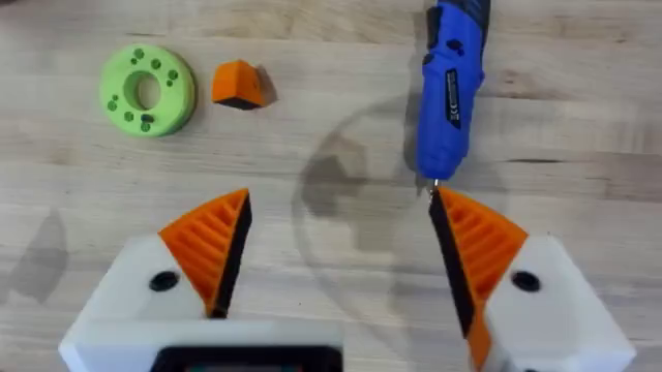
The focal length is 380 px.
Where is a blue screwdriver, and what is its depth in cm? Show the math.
Pixel: (458, 17)
Edges: (423, 87), (476, 91)
Size in pixels = sqrt((476 - 423)^2 + (91 - 87)^2) = 53 px
True size ≈ 4.5 cm
Depth = focal length * true size / size in pixels = 380 * 4.5 / 53 = 32.3 cm
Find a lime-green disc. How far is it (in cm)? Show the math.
Pixel: (143, 60)
Edges: (100, 90), (194, 90)
Size in pixels = 194 - 100 = 94 px
True size ≈ 9.1 cm
Depth = focal length * true size / size in pixels = 380 * 9.1 / 94 = 36.8 cm
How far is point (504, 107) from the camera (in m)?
0.36
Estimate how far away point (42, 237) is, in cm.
40.9
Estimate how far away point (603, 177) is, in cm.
36.2
